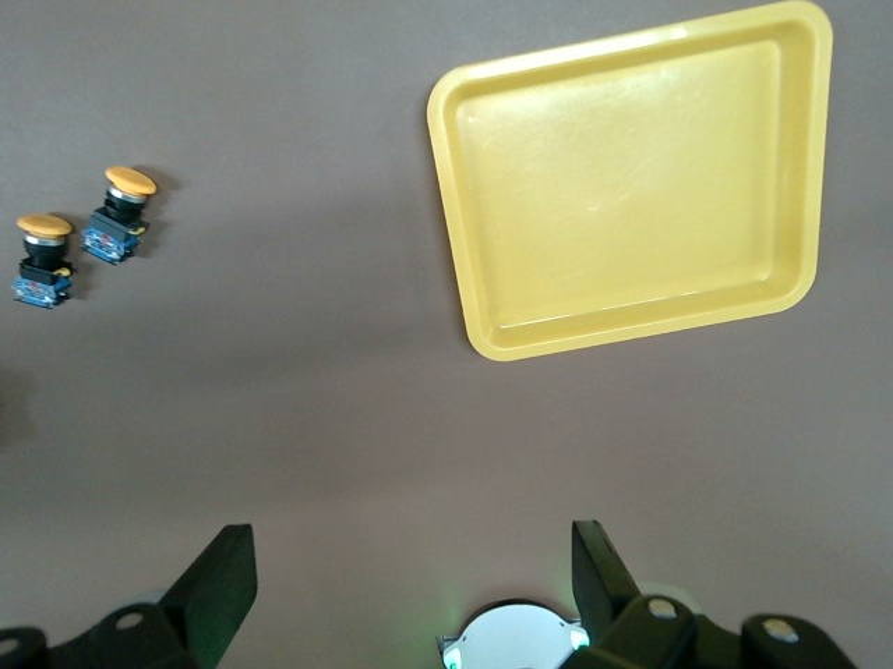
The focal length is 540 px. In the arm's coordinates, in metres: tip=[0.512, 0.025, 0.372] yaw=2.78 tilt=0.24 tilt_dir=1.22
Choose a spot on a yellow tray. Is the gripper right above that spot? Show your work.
Yellow tray: pixel (631, 177)
Spot straight below the gripper: (432, 262)
Gap right in the picture ≈ 0.183 m
Gap up in the picture ≈ 0.077 m
Picture right, in the arm's axes = (cos(yaw), sin(yaw)) = (cos(2.78), sin(2.78)) = (-0.935, 0.354)
Picture up, in the arm's axes = (-sin(yaw), cos(yaw)) = (-0.354, -0.935)
Move = gap right × picture right + gap up × picture up = 0.183 × (-0.935, 0.354) + 0.077 × (-0.354, -0.935) = (-0.198, -0.007) m
Target = tip + move = (0.512, 0.025) + (-0.198, -0.007) = (0.314, 0.018) m
Length of the move = √((-0.198)² + (-0.007)²) = 0.198 m
Lined up (within 0.02 m)? 0.198 ≥ 0.02, so no
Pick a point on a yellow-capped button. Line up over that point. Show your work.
Yellow-capped button: pixel (131, 181)
Spot straight below the gripper: (432, 262)
Gap right in the picture ≈ -0.255 m
Gap up in the picture ≈ 0.081 m
Picture right, in the arm's axes = (cos(yaw), sin(yaw)) = (cos(2.78), sin(2.78)) = (-0.935, 0.354)
Picture up, in the arm's axes = (-sin(yaw), cos(yaw)) = (-0.354, -0.935)
Move = gap right × picture right + gap up × picture up = -0.255 × (-0.935, 0.354) + 0.081 × (-0.354, -0.935) = (0.210, -0.166) m
Target = tip + move = (0.512, 0.025) + (0.210, -0.166) = (0.722, -0.141) m
Length of the move = √(0.210² + (-0.166)²) = 0.268 m
Lined up before the move (within 0.02 m)? 0.268 ≥ 0.02, so no
